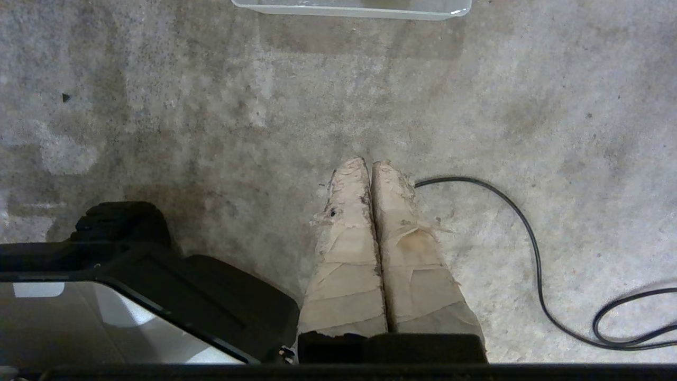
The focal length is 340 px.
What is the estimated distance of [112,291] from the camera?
281 mm

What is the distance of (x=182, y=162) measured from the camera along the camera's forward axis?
509 mm

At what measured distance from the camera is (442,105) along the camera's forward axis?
469 millimetres

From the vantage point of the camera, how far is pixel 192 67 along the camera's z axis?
0.471 meters

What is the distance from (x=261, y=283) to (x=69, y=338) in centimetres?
24.8

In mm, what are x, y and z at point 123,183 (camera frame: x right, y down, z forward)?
(-332, -15, 522)

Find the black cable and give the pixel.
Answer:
(533, 238)

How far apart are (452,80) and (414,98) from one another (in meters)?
0.056

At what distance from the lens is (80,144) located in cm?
50.9

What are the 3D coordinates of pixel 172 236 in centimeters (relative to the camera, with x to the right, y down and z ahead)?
(-26.6, 7.0, 54.3)

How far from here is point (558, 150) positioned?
481 mm

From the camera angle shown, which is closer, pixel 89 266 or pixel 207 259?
pixel 89 266

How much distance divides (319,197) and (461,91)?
25.2 cm

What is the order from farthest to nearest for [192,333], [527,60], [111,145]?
[111,145]
[527,60]
[192,333]

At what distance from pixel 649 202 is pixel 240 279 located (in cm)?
63.0

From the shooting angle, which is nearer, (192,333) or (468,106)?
(192,333)

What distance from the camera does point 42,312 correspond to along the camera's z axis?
0.948 feet

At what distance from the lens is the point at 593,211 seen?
1.669ft
